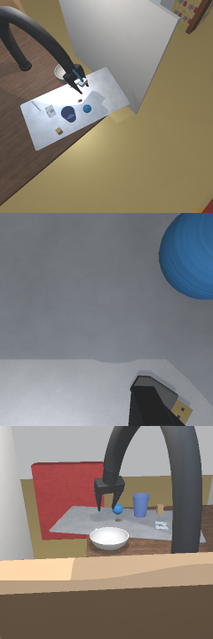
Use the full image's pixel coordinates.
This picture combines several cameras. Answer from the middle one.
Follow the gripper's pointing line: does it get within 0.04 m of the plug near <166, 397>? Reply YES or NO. NO
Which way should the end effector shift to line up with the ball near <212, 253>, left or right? right
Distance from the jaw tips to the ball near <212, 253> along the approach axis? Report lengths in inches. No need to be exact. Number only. 2
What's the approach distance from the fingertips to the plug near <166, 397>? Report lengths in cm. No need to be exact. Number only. 5
